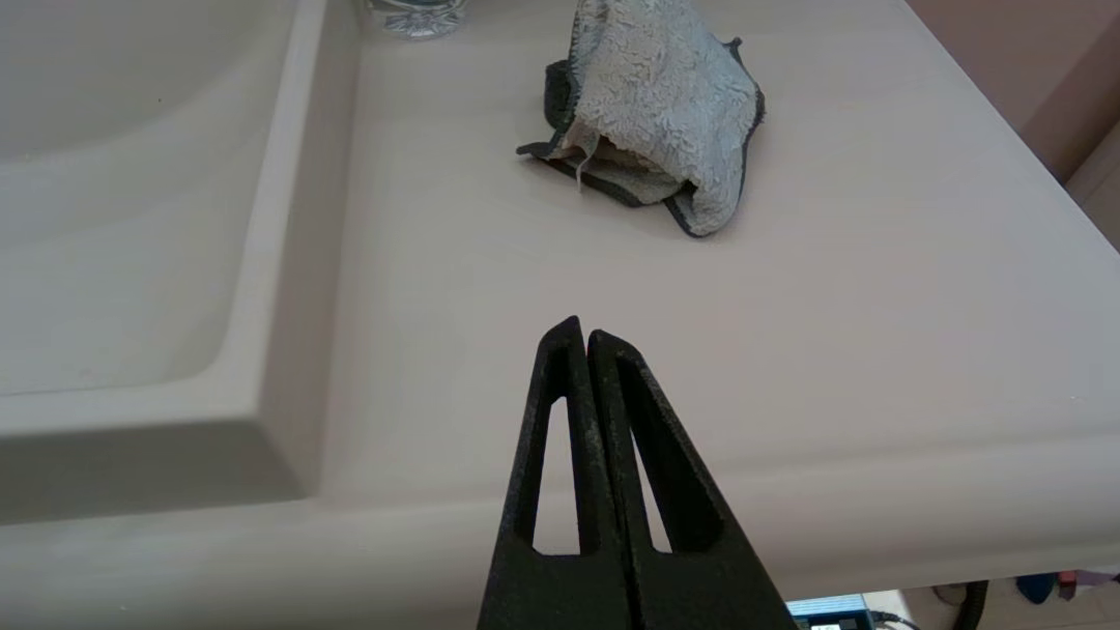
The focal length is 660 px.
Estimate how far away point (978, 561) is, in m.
0.261
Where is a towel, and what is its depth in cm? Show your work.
Position in the image: (654, 113)
Endpoints: (563, 59), (747, 144)
Apparent size = √((747 − 563)² + (144 − 59)²) = 203 px
Real size ≈ 9.5 cm
Depth = focal length × real size ÷ apparent size = 660 × 9.5 ÷ 203 = 30.9 cm
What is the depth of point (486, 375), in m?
0.269
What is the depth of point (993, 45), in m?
0.572
